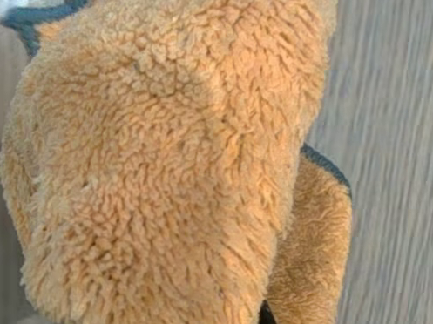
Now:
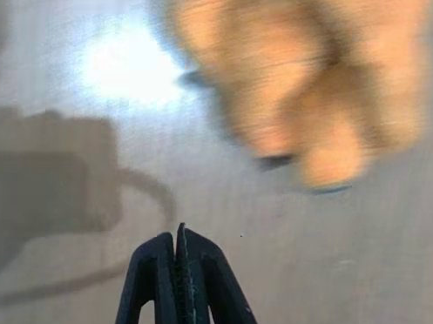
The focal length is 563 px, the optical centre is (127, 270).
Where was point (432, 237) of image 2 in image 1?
out of view
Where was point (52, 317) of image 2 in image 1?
out of view
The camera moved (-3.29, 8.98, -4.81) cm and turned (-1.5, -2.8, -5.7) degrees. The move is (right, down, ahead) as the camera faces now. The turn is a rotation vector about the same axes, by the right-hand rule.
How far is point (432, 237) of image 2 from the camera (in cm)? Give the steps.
In image 1: out of view, so can't triangulate
Depth ≈ 32.8 cm
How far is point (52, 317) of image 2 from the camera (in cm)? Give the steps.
In image 1: out of view, so can't triangulate
Depth ≈ 31.2 cm
